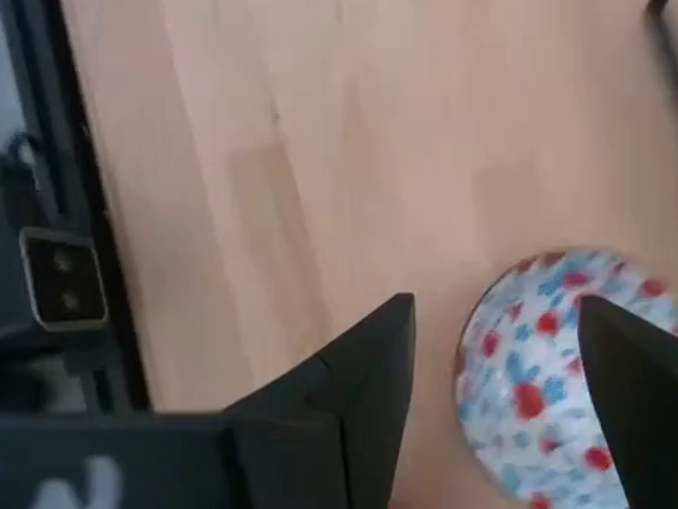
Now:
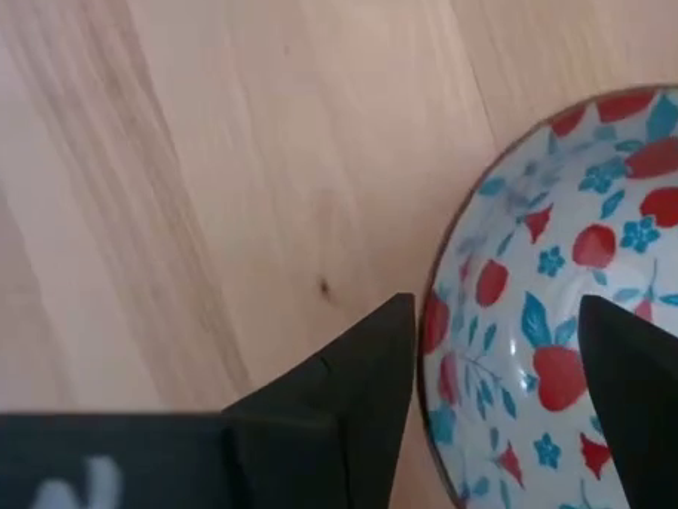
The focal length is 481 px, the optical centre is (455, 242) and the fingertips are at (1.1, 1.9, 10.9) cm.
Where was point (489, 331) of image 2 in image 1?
[488, 370]
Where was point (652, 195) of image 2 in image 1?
[578, 296]
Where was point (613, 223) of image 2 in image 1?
[558, 311]
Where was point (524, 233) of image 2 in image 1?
[508, 317]
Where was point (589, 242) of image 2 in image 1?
[545, 321]
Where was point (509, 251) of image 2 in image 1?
[500, 326]
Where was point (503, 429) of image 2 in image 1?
[494, 426]
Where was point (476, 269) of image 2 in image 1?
[482, 336]
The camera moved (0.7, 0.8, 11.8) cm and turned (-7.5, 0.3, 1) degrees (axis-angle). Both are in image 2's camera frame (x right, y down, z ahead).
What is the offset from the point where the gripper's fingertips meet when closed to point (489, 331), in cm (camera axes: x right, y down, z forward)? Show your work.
Same point in image 1: (488, 370)
Lens distortion: small
Corrected for the turn = (488, 370) rotated by (7.5, -0.3, -1) degrees = (486, 304)
Parallax in y = 304 - 331 = -27 px
Pixels from centre = 304 - 242 = 62 px
Depth = (focal length * move down - pixels from centre * move ahead) / parallax = (481 * 0.8 - 62 * 11.8) / (-27) = (384.8 - 731.6) / (-27) = -346.8 / (-27) = 12.8 cm
Right of the camera = (x - centre x) * depth / focal length = (489 - 455) * 12.8 / 481 = 0.9 cm
Down from the camera = (y - centre y) * depth / focal length = (331 - 242) * 12.8 / 481 = 2.4 cm
Offset = (right, down, depth) - fingertips = (0.9, 2.4, 12.8) - (1.1, 1.9, 10.9) = (-0.2, 0.5, 1.9) cm
Between the fingers? no
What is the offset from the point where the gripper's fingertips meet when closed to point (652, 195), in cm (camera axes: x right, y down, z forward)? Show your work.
Same point in image 1: (578, 296)
Lens distortion: small
Corrected for the turn = (578, 296) rotated by (7.5, -0.3, -1) degrees = (575, 231)
Parallax in x = 575 - 652 = -77 px
Pixels from centre = 575 - 455 = 120 px
Depth = (focal length * move right - pixels from centre * move ahead) / parallax = (481 * 0.7 - 120 * 11.8) / (-77) = (336.7 - 1416) / (-77) = -1079.3 / (-77) = 14.0 cm
Right of the camera = (x - centre x) * depth / focal length = (652 - 455) * 14.0 / 481 = 5.7 cm
Down from the camera = (y - centre y) * depth / focal length = (195 - 242) * 14.0 / 481 = -1.4 cm
Offset = (right, down, depth) - fingertips = (5.7, -1.4, 14.0) - (1.1, 1.9, 10.9) = (4.6, -3.3, 3.1) cm
Between the fingers? no
